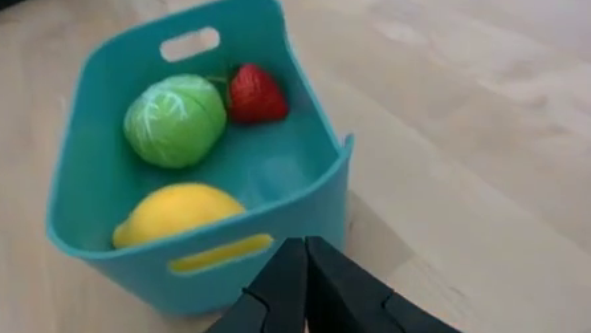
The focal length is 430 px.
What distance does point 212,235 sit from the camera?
12.4 cm

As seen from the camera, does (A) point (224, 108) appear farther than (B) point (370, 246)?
Yes

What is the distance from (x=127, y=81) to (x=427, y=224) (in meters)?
0.168

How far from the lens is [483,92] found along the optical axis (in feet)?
0.746

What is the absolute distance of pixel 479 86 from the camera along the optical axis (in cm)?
23.2

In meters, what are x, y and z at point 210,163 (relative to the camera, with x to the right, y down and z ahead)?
(-0.045, -0.001, 0.220)

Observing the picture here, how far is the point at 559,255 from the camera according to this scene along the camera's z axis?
0.158 meters

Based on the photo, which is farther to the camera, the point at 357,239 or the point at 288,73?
the point at 288,73

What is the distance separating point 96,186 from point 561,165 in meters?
0.195

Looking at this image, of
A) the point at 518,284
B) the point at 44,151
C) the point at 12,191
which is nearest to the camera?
the point at 518,284

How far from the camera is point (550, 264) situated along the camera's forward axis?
0.512 ft

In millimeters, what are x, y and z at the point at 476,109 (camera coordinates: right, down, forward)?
(88, -28, 220)

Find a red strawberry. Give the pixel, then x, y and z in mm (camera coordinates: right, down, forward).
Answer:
(257,92), at (-20, -39, 225)

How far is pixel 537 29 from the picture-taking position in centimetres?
25.7

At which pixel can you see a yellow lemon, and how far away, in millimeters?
[176,216], 152 millimeters

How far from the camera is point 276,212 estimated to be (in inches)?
4.95

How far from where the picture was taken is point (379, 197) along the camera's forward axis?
0.192 m

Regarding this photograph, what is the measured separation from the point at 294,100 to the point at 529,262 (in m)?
0.131

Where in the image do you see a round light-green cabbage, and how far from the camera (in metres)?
(176, 120), 0.199 metres

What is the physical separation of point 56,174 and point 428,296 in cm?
14.1
